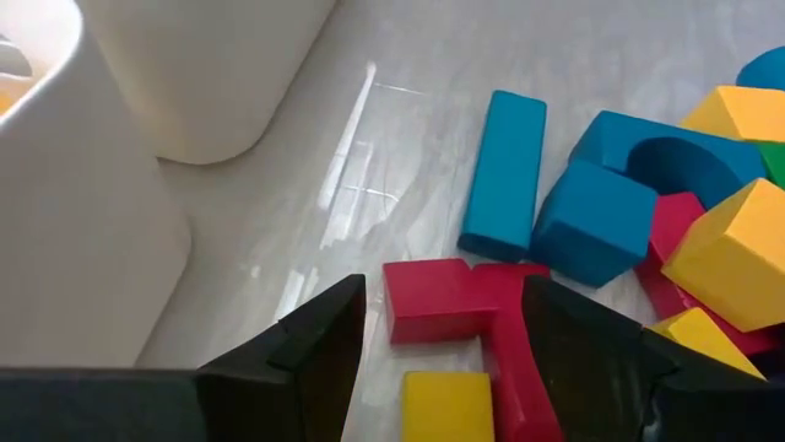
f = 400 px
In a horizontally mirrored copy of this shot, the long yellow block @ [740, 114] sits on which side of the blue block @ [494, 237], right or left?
Left.
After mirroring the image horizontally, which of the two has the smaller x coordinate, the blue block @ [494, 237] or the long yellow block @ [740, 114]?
The long yellow block.
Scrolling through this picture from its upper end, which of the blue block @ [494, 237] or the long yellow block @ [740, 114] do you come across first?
The long yellow block.
